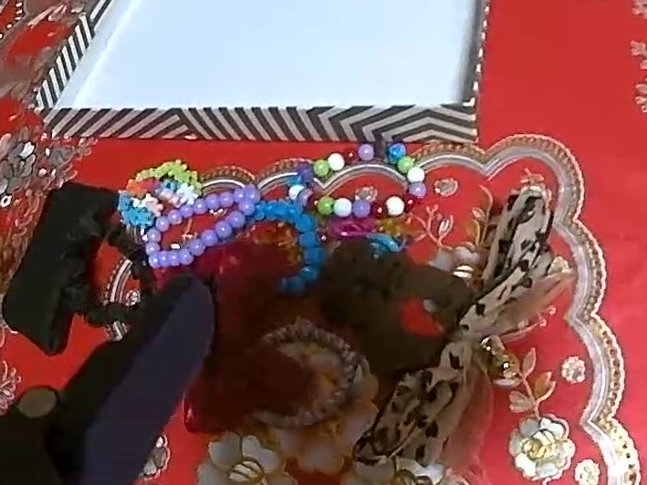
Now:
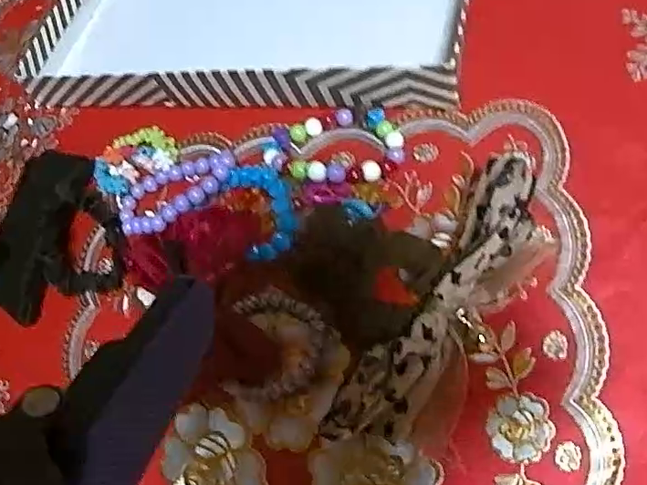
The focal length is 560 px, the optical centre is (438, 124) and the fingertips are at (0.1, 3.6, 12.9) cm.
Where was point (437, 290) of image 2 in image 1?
[463, 321]
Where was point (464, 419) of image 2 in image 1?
[489, 441]
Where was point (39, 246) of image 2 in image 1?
[64, 277]
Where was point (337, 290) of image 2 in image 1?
[366, 322]
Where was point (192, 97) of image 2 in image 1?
[213, 130]
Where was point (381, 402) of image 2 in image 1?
[415, 428]
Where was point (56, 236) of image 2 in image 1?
[81, 268]
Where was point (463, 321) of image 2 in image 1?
[487, 349]
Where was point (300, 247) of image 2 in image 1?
[328, 280]
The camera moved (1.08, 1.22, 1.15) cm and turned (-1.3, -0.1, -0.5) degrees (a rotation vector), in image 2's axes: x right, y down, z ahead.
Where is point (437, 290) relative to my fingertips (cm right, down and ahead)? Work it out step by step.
In image 1: (463, 321)
Lens distortion: small
Corrected for the turn = (463, 321) rotated by (1.3, 0.1, 0.5) degrees = (462, 307)
Parallax in x = 462 - 437 = 25 px
Pixels from centre = 462 - 438 = 24 px
Depth = (focal length * move right - pixels from centre * move ahead) / parallax = (560 * 1.08 - 24 * 1.15) / 25 = (604.8 - 27.6) / 25 = 577.2 / 25 = 23.1 cm
Right of the camera: about 0.0 cm
Down from the camera: about 7.0 cm
From the fingertips = (right, down, depth) - fingertips = (0.0, 7.0, 23.1) - (0.1, 3.6, 12.9) = (-0.1, 3.4, 10.2) cm
Is that point where the fingertips would close? no
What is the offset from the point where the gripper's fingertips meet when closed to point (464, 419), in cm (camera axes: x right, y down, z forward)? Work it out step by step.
In image 1: (489, 441)
Lens distortion: too large to triangulate
Estimated depth: about 21.3 cm
Right of the camera: about 1.1 cm
Down from the camera: about 12.5 cm
From the fingertips = (right, down, depth) - fingertips = (1.1, 12.5, 21.3) - (0.1, 3.6, 12.9) = (1.0, 8.9, 8.4) cm
Is that point where the fingertips would close? no
